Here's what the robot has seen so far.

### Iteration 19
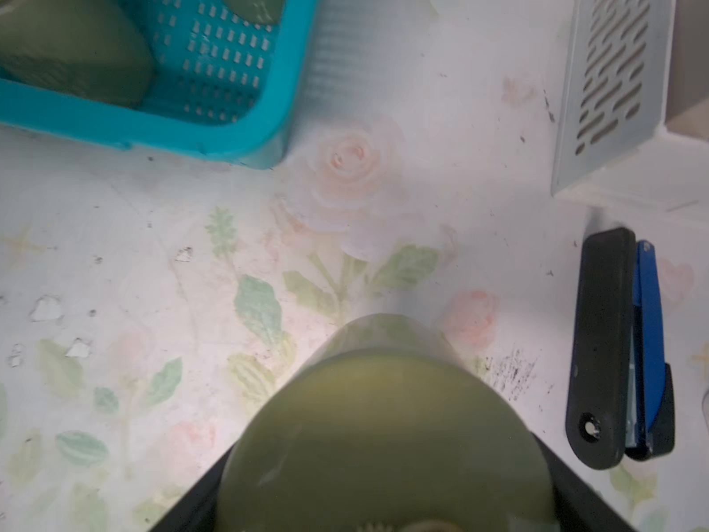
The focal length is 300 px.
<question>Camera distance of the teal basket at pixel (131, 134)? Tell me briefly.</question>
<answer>Depth: 14 cm.</answer>
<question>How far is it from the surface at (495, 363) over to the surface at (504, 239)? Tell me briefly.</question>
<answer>Best guess: 9 cm.</answer>
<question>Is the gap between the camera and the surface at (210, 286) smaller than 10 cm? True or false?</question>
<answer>false</answer>
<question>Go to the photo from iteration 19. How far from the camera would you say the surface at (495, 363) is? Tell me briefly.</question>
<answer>Its depth is about 23 cm.</answer>

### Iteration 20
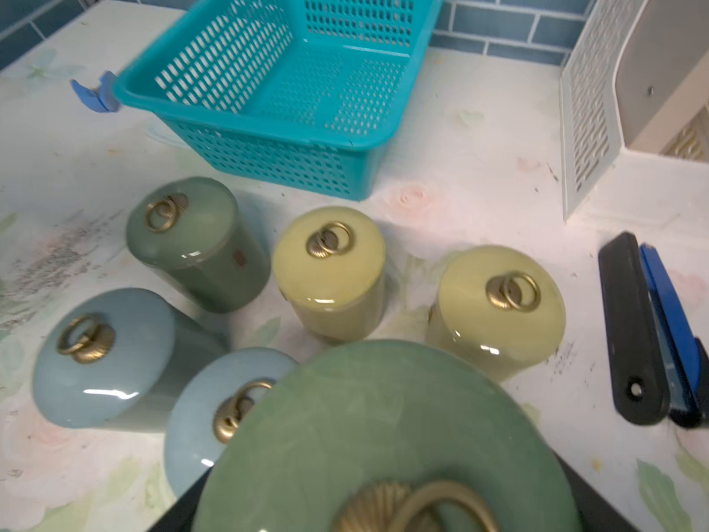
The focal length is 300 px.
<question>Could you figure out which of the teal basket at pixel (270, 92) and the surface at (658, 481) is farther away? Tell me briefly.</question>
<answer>The teal basket at pixel (270, 92).</answer>
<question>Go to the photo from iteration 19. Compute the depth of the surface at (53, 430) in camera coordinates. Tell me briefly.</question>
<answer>Looks like 22 cm.</answer>
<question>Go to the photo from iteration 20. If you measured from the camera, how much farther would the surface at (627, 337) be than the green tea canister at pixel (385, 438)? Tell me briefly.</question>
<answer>About 17 cm further away.</answer>
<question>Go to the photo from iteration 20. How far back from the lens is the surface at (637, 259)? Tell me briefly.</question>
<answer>It's about 25 cm away.</answer>
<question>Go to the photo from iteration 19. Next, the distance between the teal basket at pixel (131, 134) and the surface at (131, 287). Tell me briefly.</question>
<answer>They're about 14 cm apart.</answer>
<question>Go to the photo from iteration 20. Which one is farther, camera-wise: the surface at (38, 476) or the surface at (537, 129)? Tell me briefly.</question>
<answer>The surface at (537, 129) is more distant.</answer>
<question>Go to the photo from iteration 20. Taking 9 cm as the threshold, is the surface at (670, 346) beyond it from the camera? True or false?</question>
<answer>true</answer>
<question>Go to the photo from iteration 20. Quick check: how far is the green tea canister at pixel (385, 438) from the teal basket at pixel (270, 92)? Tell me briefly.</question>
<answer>I'd say 49 cm.</answer>
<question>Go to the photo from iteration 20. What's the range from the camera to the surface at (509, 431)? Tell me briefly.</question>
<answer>It's roughly 6 cm from the lens.</answer>
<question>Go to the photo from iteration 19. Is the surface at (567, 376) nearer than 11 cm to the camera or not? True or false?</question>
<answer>false</answer>
